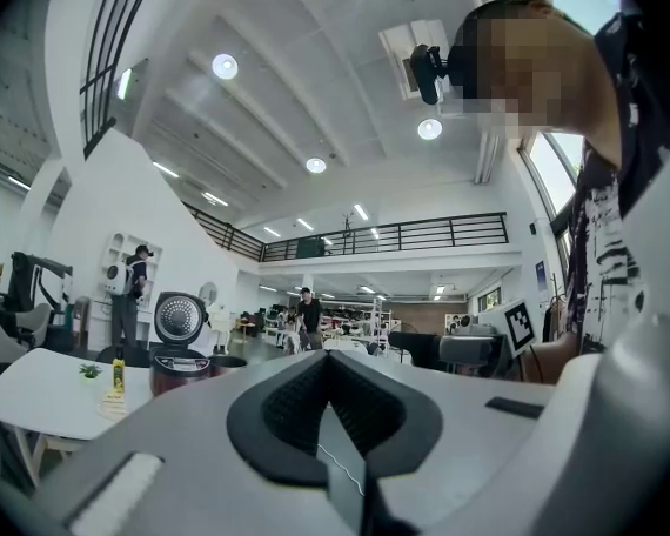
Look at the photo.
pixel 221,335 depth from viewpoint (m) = 3.54
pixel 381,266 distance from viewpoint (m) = 4.25
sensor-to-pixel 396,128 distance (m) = 4.07
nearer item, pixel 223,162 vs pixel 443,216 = pixel 443,216
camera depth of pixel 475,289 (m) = 6.19
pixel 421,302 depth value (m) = 7.73
